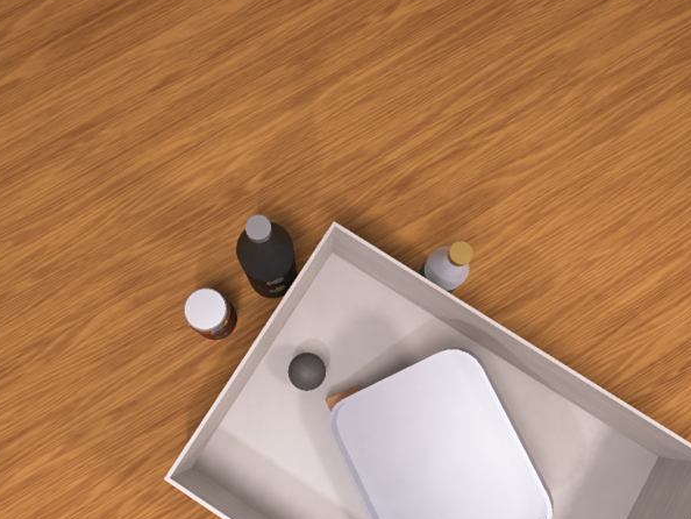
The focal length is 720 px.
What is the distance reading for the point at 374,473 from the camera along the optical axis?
1036 mm

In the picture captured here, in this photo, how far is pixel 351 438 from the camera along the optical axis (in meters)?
1.048

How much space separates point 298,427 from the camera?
3.562 ft

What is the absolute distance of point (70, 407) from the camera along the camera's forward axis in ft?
3.545

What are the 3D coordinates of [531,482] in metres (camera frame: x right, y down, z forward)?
(0.246, 0.295, 0.953)

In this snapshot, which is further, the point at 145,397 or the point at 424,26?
the point at 424,26

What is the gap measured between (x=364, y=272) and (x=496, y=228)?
227 mm

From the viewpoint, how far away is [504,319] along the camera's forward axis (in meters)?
1.136

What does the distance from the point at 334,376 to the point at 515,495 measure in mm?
314

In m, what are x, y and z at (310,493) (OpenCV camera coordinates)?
(-0.053, 0.349, 1.067)

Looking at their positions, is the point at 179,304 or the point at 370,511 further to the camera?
the point at 179,304

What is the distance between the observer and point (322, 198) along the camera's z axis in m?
1.164

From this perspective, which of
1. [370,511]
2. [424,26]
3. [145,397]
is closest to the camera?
[370,511]

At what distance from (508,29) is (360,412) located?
2.291 ft

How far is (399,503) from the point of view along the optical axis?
3.353 feet

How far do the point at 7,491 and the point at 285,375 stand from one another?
440 millimetres

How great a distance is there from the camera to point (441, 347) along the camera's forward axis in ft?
3.674
